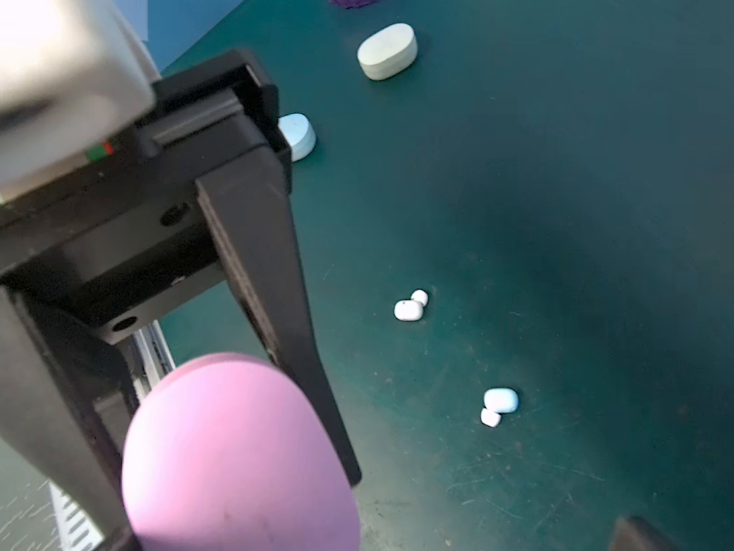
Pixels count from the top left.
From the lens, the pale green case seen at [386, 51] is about 0.476m away.
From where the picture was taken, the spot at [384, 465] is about 0.332m away.
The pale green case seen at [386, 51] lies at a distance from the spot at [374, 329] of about 0.265m.
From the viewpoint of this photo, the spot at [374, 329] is 0.379m away.
